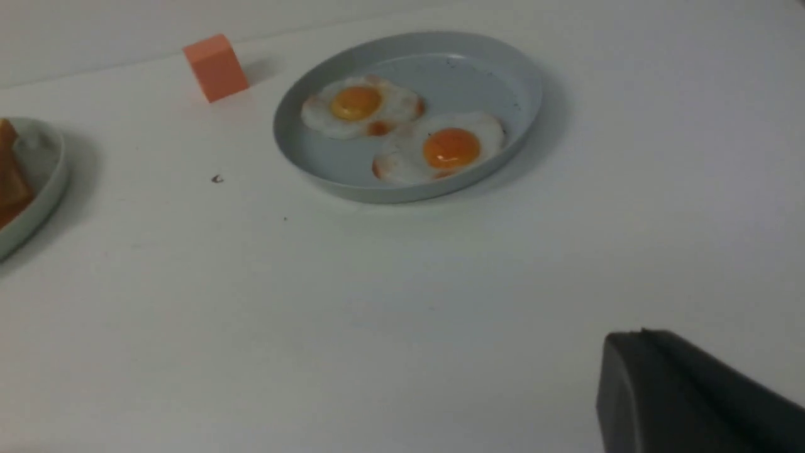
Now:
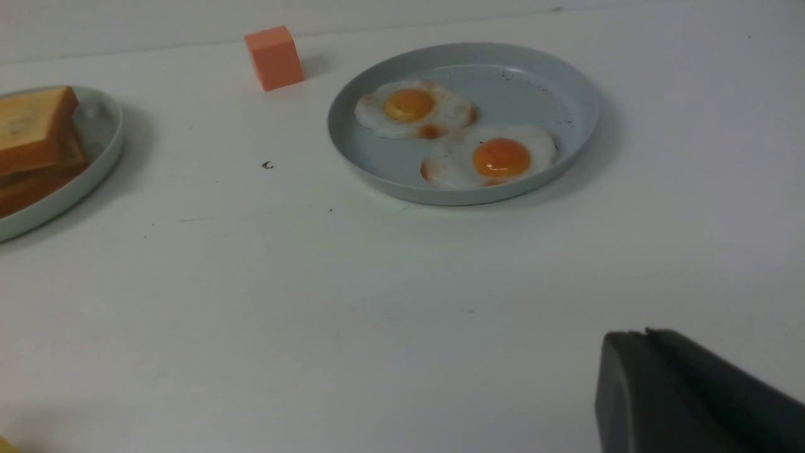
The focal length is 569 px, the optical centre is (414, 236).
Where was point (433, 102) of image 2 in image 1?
[379, 97]
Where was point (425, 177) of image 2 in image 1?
[377, 176]
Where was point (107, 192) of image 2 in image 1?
[56, 225]
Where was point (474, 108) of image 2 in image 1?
[421, 100]
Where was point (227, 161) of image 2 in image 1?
[176, 179]
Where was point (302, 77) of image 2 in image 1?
[246, 84]
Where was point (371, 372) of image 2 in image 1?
[338, 379]
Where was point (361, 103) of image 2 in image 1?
[307, 105]
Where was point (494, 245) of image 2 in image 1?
[450, 237]
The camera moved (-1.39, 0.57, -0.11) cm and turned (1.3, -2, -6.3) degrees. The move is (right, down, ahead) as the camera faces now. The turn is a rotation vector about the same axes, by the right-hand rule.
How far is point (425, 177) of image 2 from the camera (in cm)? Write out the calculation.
In image 1: (377, 176)
Lens distortion: small
Without the rotation = (377, 176) rotated by (-1.3, 2, 6.3) degrees = (403, 186)
Shift in x = 403 - 425 = -22 px
Pixels from centre = 403 - 414 = -11 px
Depth = (focal length × move right - pixels from centre × move ahead) / shift = (569 × (-1.39) - (-11) × (-0.11)) / (-22) = (-790.91 - 1.21) / (-22) = -792.12 / (-22) = 36.0 cm
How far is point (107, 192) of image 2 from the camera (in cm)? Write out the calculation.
In image 1: (56, 225)
Lens distortion: small
Without the rotation = (56, 225) rotated by (-1.3, 2, 6.3) degrees = (86, 201)
Shift in x = 86 - 107 = -21 px
Pixels from centre = 86 - 414 = -328 px
Depth = (focal length × move right - pixels from centre × move ahead) / shift = (569 × (-1.39) - (-328) × (-0.11)) / (-21) = (-790.91 - 36.08) / (-21) = -826.99 / (-21) = 39.4 cm
